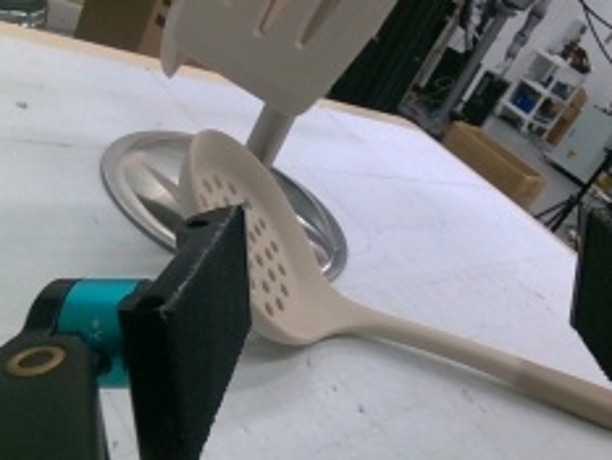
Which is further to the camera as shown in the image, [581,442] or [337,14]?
[581,442]

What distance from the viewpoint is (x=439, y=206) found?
0.517 m

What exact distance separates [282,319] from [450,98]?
11.018ft

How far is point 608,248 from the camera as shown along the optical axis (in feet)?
0.290

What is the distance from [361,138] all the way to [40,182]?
14.12 inches

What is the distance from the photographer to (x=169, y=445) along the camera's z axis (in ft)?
0.239

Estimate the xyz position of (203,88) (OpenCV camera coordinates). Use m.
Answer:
(-0.083, -0.117, 0.478)

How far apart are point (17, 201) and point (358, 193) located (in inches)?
10.02

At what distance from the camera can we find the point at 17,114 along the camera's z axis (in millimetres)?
311

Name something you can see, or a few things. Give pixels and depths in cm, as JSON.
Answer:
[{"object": "beige perforated skimmer spoon", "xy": [237, 177], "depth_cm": 27.7}]

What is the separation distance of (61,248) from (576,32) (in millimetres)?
4396

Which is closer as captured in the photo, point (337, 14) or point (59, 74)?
point (337, 14)

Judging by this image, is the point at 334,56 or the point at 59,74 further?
the point at 59,74

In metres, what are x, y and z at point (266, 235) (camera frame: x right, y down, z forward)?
(-0.019, 0.002, 0.286)

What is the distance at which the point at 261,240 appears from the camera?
0.279 m

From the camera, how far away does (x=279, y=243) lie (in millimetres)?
292

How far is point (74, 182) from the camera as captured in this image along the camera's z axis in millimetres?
285

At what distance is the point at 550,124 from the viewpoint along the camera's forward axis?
4.054 meters
